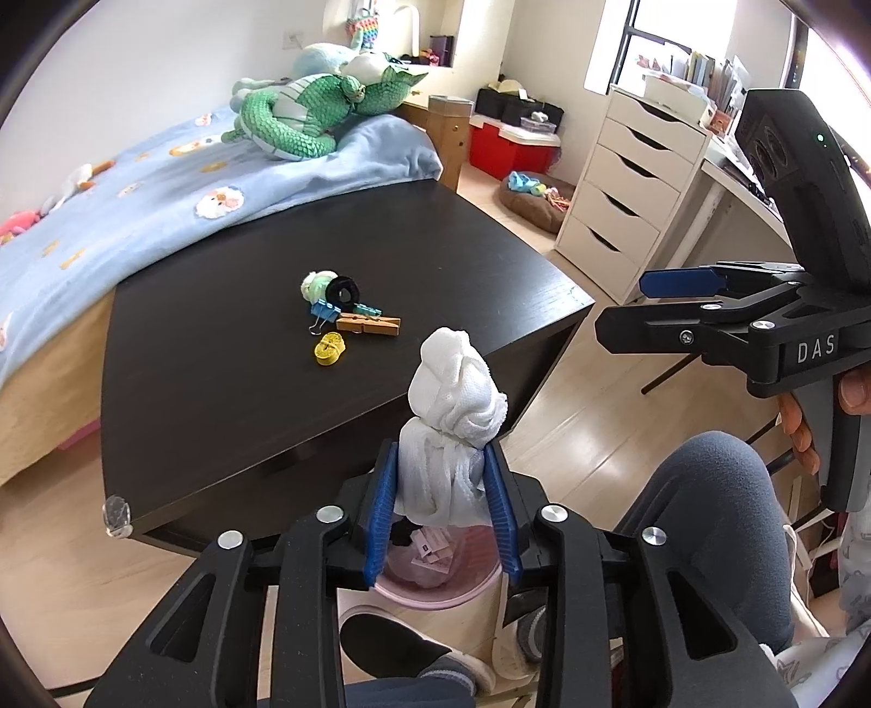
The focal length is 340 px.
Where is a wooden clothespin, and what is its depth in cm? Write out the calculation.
Position in the image: (349, 321)
Edge pixels: (336, 321), (399, 327)
Span in pixels = √((399 − 336)² + (327 − 321)²) = 63 px
True span ≈ 6.1 cm
Depth = focal length × true span / span in pixels = 340 × 6.1 / 63 = 32.9 cm
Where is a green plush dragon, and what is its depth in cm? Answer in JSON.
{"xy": [288, 118], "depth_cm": 43.3}
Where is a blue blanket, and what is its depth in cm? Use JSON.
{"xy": [183, 185], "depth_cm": 46.6}
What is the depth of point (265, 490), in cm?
30.3
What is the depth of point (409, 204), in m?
0.488
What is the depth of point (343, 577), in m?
0.063
